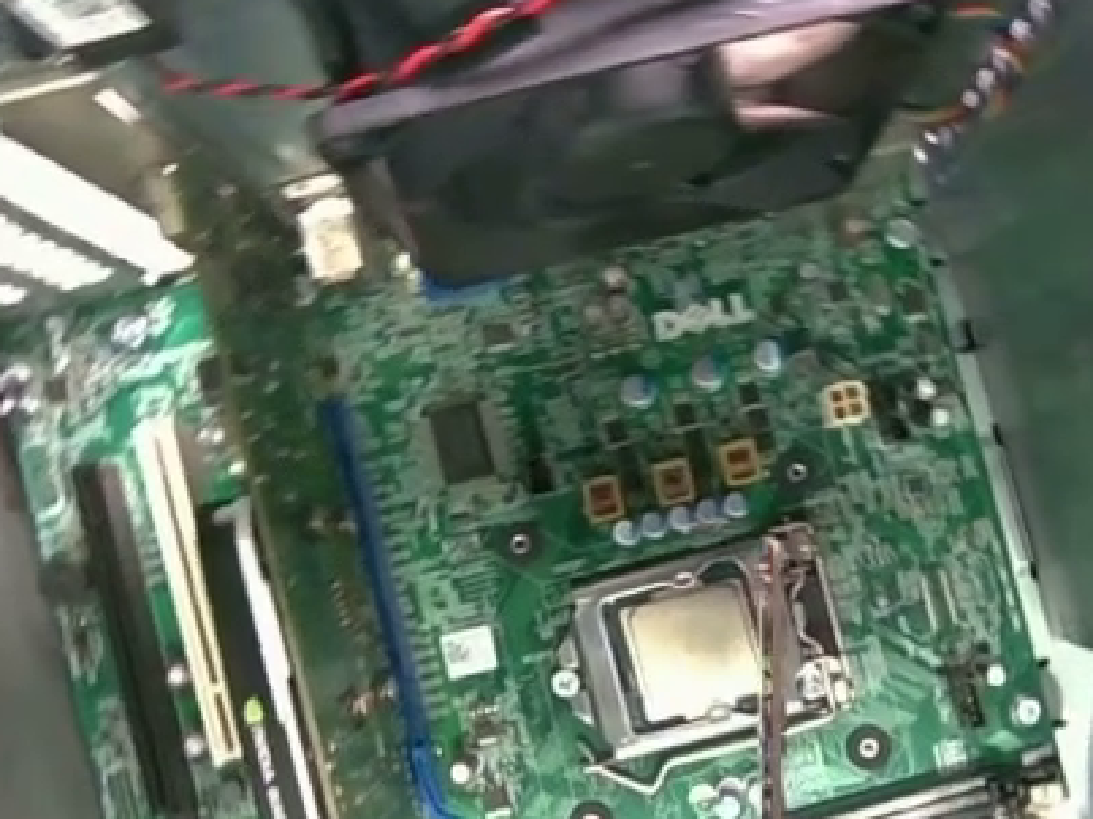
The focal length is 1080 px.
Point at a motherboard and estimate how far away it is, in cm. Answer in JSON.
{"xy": [402, 549], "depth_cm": 28.0}
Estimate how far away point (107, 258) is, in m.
0.25
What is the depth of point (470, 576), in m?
0.28
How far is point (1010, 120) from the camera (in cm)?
23.6
